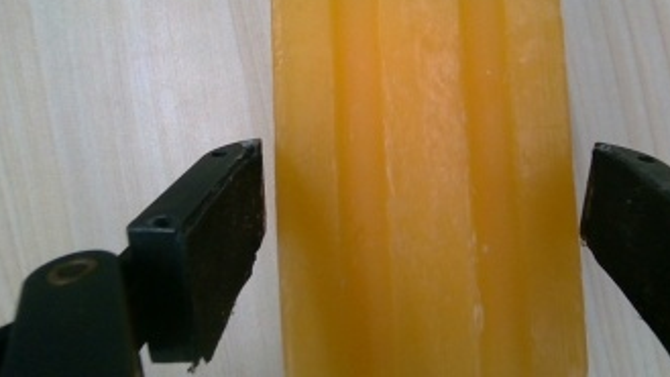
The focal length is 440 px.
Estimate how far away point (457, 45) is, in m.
0.10
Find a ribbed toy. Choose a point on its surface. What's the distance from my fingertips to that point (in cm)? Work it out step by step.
Where the fingertips would meet: pixel (414, 166), depth ≈ 11.2 cm
Ribbed toy: pixel (422, 164), depth ≈ 10.2 cm
Ahead = object depth - fingertip depth = 10.2 - 11.2 = -1.0 cm
Right of the fingertips ≈ 0.1 cm
Down from the fingertips ≈ -0.1 cm
Distance = √(ahead² + right² + down²) = √((-1.0)² + 0.1² + (-0.1)²) = 1.0 cm
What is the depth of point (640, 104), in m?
0.19
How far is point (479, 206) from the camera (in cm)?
10.3
